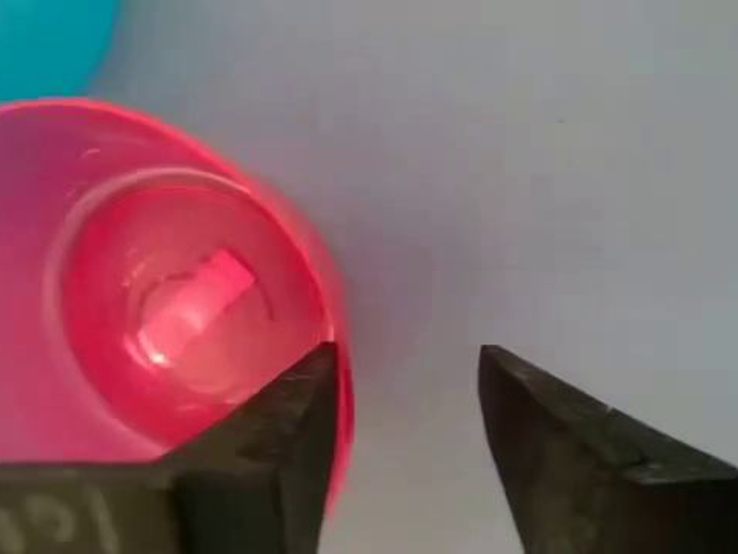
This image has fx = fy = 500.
[request] Report the depth value at the magenta bowl located at column 97, row 285. Give it in inches. Roughly is fine. Spell it out.
[reply] Five inches.
[request] What's the distance from my viewpoint to the point at column 626, row 233, in inches? Roughly is fine. Spell it out.
[reply] Five inches.
[request] How far into the scene is the point at column 49, row 37, counting from the camera, in inches? Roughly is fine. Spell it out.
[reply] Five inches.
[request] distance from camera to the point at column 122, row 226, in inches? Roughly is fine. Spell it out.
[reply] Five inches.
[request] Is the point at column 228, row 203 more than 2 inches from where the picture was taken?
[reply] Yes.
[request] What depth would a depth sensor at the camera report for the point at column 680, row 168, in inches? Roughly is fine. Spell it out.
[reply] Five inches.
